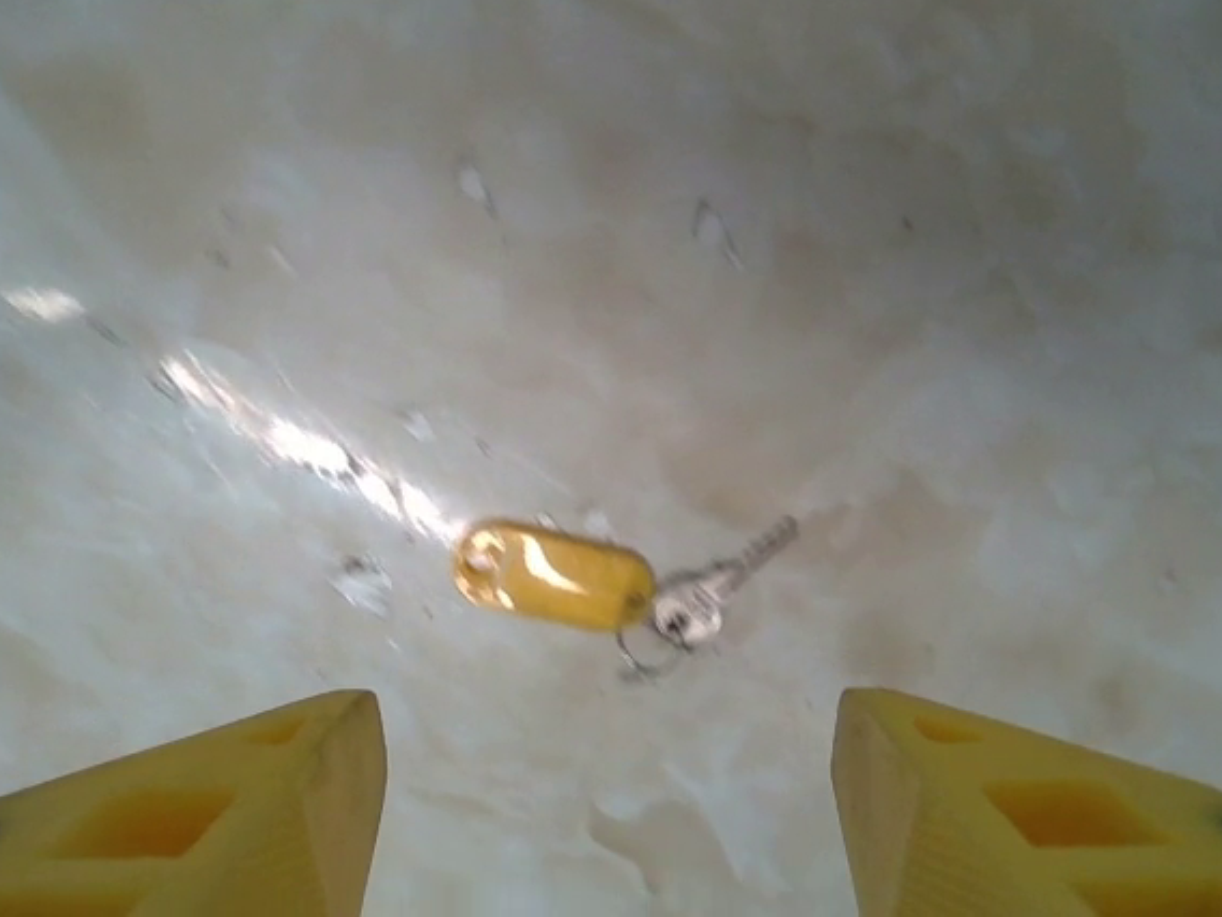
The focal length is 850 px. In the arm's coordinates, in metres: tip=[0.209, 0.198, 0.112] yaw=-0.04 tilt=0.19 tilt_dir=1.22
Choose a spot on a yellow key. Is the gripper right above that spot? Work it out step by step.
Yellow key: at (515, 567)
Where the gripper would land: (579, 439)
Error right in the image ≈ -0.015 m
Error up in the image ≈ -0.032 m
Image right, in the arm's axes = (cos(yaw), sin(yaw)) = (cos(-0.04), sin(-0.04)) = (0.999, -0.040)
Image up, in the arm's axes = (-sin(yaw), cos(yaw)) = (0.040, 0.999)
Move = error right × image right + error up × image up = -0.015 × (0.999, -0.040) + (-0.032) × (0.040, 0.999) = (-0.016, -0.031) m
Target = tip + move = (0.209, 0.198) + (-0.016, -0.031) = (0.193, 0.167) m
Length of the move = √((-0.016)² + (-0.031)²) = 0.035 m
Lined up (within 0.02 m)? 0.035 ≥ 0.02, so no
